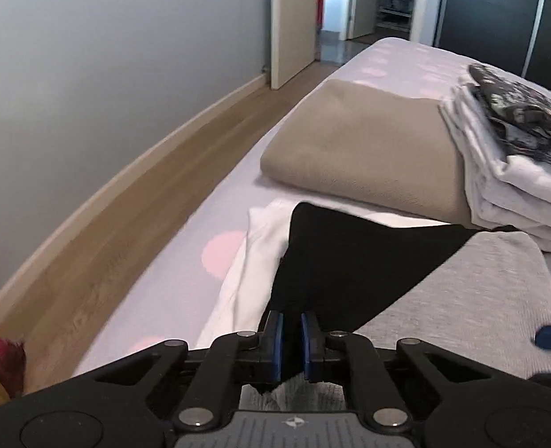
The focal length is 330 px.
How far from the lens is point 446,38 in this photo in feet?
5.699

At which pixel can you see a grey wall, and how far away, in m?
(93, 56), 0.833 m

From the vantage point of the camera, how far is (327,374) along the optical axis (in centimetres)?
9.1

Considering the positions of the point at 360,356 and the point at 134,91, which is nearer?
the point at 360,356

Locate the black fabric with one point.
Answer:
[363,265]

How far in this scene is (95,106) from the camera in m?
0.929

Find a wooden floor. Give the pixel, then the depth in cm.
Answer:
[124,229], 102.2 cm

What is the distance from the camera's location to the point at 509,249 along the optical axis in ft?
0.643

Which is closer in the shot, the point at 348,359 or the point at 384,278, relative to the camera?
the point at 348,359

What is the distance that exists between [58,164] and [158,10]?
651mm

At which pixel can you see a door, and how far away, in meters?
[292, 12], 1.694 meters

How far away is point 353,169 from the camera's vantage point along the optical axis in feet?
1.187

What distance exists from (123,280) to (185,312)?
0.700 m

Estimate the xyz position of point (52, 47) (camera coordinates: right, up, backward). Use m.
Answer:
(-0.646, 0.512, -0.685)

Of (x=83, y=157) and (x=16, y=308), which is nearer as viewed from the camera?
(x=16, y=308)

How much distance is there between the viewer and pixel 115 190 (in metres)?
1.134

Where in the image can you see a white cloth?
(257,247)

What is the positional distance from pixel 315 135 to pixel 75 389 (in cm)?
38.4

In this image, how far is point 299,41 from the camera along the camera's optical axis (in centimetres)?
192.7

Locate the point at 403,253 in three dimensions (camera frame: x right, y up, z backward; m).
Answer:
(0.078, -0.018, -0.191)

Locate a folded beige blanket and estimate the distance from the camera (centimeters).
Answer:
(363, 145), 38.6 centimeters

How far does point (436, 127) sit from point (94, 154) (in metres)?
1.039

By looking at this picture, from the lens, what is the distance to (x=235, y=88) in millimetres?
1641
